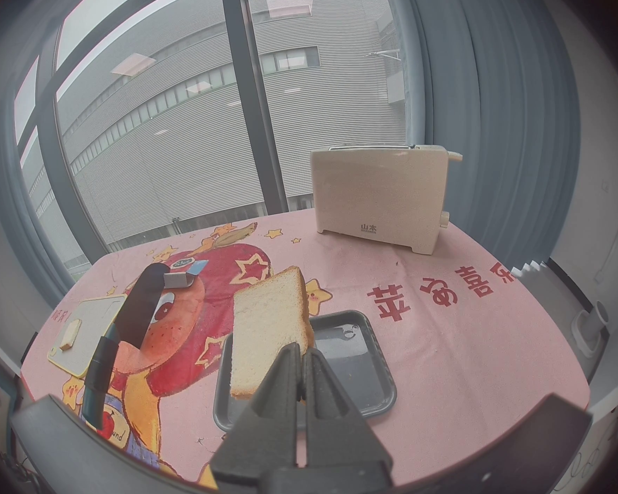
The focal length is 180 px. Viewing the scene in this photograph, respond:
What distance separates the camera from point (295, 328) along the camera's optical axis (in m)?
0.091

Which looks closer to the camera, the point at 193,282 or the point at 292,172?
the point at 193,282

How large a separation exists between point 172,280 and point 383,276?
1.118 feet

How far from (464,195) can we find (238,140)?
945 millimetres

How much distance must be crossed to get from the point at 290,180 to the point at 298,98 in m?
0.353

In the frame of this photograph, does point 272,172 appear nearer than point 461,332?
No

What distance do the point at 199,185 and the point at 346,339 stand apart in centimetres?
95.8

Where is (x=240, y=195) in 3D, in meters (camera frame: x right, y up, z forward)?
(-0.337, 0.258, 0.858)

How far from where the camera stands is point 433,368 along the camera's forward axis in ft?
0.423

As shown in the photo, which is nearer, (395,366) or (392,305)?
(395,366)

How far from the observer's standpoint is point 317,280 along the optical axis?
0.830 feet

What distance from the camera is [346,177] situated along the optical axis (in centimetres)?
27.3

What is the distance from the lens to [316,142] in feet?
2.370

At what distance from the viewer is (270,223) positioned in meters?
0.441

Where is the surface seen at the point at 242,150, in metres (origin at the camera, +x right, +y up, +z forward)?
(-0.295, 0.440, 0.744)

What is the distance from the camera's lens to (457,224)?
60.6 cm

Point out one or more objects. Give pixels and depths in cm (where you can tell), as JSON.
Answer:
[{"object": "white toaster", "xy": [380, 195], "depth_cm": 25.9}, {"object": "knife", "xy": [125, 322]}, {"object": "dark plate", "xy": [376, 384], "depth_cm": 12.7}]

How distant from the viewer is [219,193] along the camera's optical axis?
2.767 ft
